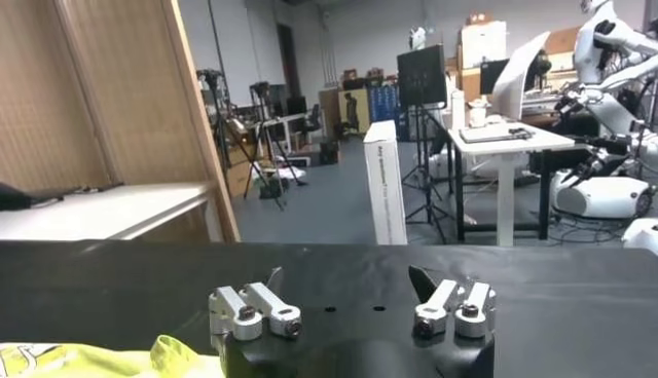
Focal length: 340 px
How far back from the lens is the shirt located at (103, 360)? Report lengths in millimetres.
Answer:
Estimated at 376 millimetres.
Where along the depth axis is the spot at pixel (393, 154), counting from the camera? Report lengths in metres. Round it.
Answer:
1.18 metres.
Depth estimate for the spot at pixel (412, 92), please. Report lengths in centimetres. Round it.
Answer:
Depth: 214 centimetres.
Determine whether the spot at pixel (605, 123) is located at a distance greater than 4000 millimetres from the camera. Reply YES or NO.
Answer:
NO.
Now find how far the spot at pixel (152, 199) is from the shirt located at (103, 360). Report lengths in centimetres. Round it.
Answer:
Somewhere around 99 centimetres.
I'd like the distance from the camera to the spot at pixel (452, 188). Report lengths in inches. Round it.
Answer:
About 124 inches from the camera.
